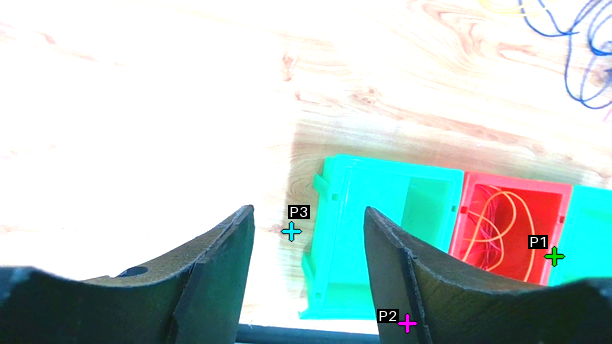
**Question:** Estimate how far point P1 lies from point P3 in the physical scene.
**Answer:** 26.9 centimetres

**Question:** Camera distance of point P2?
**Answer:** 8.2 centimetres

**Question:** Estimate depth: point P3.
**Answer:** 33.9 centimetres

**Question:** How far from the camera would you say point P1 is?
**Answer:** 31.0 centimetres

